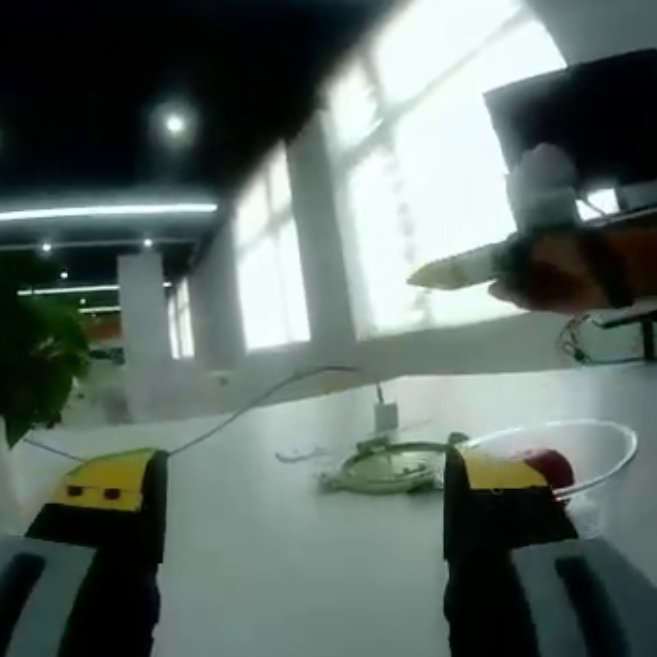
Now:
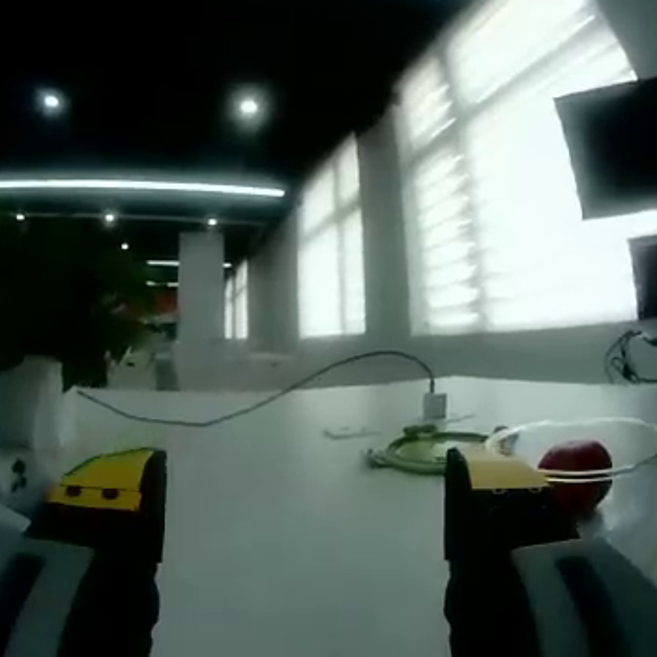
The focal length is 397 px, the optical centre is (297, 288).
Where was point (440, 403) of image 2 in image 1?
[391, 413]
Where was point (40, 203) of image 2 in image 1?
out of view
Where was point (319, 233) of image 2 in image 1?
[255, 244]
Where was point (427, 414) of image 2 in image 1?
[379, 426]
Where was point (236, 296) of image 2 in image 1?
[179, 314]
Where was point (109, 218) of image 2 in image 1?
[46, 248]
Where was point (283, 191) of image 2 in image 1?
[216, 205]
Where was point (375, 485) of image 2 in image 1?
[332, 509]
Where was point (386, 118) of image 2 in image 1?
[314, 124]
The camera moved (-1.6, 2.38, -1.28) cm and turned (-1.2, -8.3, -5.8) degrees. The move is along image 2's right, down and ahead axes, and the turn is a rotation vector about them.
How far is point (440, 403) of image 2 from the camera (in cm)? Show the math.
Same point in image 1: (391, 413)
Lens distortion: too large to triangulate
Estimated depth: about 66.6 cm
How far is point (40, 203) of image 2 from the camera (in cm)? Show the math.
Same point in image 1: out of view, so can't triangulate
Estimated depth: about 405.7 cm
